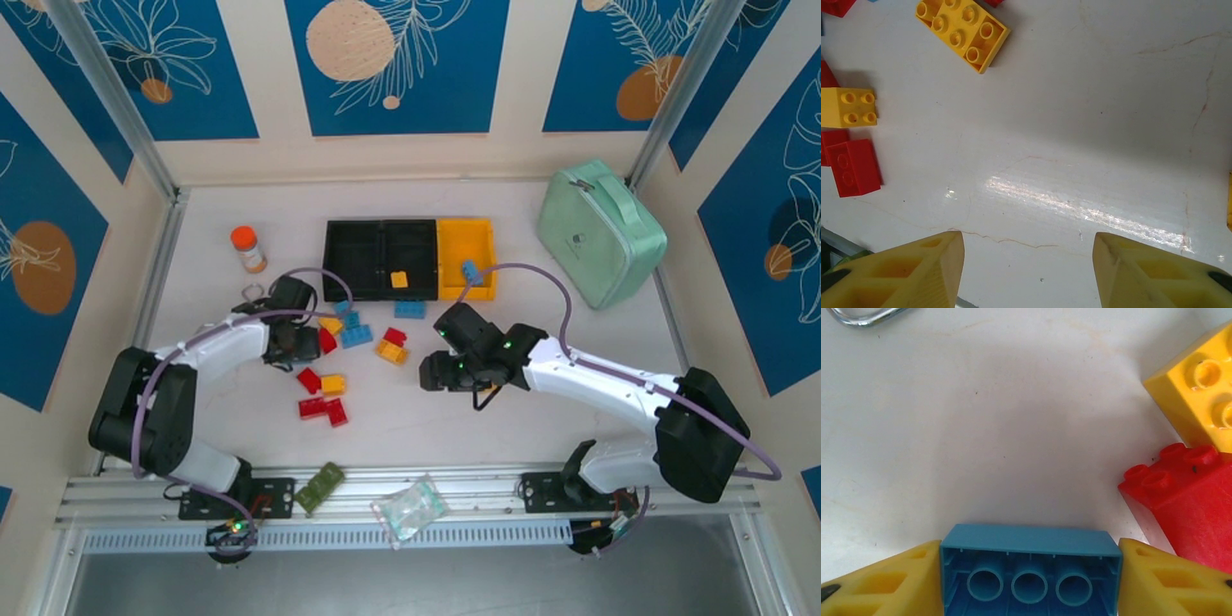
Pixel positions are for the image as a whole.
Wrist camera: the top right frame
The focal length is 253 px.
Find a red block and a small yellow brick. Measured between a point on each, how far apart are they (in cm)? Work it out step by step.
Red block: at (853, 166), depth ≈ 21.3 cm
Small yellow brick: at (848, 107), depth ≈ 20.0 cm
Difference in the image plane ≈ 4.9 cm
Depth difference = 21.3 − 20.0 = 1.3 cm
Distance = √(difference in the image plane² + depth difference²) = √(4.9² + 1.3²) = 5.1 cm
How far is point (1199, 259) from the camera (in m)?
0.143
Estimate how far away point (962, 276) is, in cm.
21.8
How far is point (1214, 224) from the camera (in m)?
0.137
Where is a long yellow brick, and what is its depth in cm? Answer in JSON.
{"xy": [962, 32], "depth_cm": 15.5}
